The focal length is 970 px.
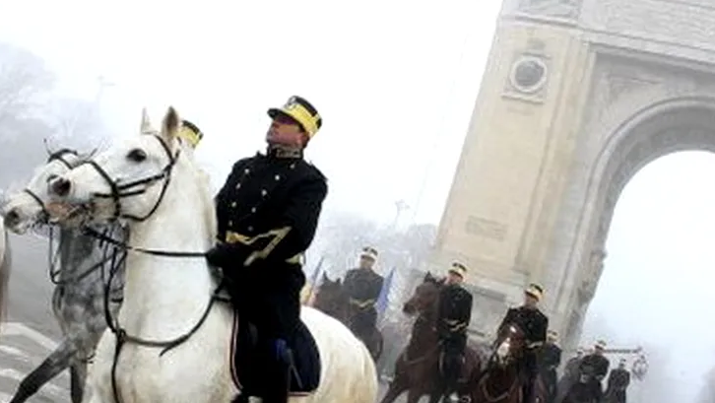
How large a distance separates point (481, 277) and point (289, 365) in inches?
1259

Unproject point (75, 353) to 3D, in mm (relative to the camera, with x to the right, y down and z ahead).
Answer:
(-2292, 1232, 7725)

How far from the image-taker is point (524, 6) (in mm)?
40023

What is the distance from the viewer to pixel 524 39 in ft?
130

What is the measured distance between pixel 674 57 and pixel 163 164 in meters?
36.6

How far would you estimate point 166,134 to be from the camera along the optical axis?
508 cm

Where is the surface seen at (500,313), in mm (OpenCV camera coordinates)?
(5213, 4122, 36089)

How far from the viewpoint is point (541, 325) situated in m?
14.3

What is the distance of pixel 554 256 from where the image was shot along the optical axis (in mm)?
38561

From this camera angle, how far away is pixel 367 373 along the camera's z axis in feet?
22.7

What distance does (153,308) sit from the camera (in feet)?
16.0

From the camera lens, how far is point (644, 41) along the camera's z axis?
3904 cm

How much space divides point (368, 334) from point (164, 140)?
14.4m

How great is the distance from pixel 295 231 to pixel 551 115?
112 ft

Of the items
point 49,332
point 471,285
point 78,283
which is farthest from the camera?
point 471,285

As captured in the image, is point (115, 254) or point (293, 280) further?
point (115, 254)

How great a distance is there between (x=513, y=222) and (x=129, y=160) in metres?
33.6

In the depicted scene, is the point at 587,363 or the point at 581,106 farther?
the point at 581,106

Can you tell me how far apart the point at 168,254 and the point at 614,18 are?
3679cm

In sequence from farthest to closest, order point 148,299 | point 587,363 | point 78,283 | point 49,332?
1. point 587,363
2. point 49,332
3. point 78,283
4. point 148,299

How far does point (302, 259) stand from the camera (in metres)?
6.02

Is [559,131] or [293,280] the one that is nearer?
[293,280]

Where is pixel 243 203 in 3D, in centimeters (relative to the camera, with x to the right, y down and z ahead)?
(-67, 1, 572)
